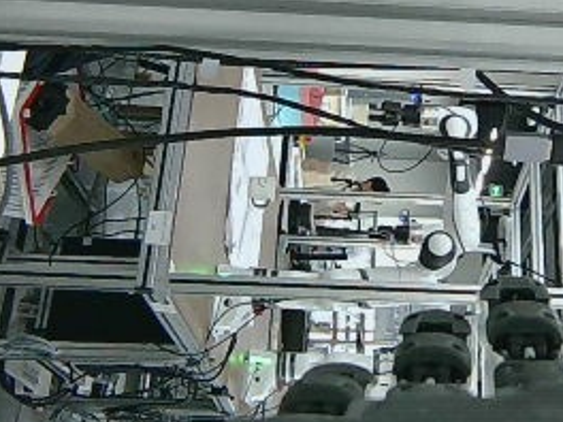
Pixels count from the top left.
| distance camera to the spot at pixel (143, 22) | 502 millimeters |
| estimated depth of the spot at pixel (363, 35) | 494 millimeters |
| the spot at pixel (161, 11) range from camera | 501 millimeters |
| depth at the spot at pixel (99, 24) | 504 millimeters |
| d(the spot at pixel (448, 41), the spot at pixel (363, 35)) | 43 millimeters |
| range to the spot at pixel (436, 5) | 489 millimeters |
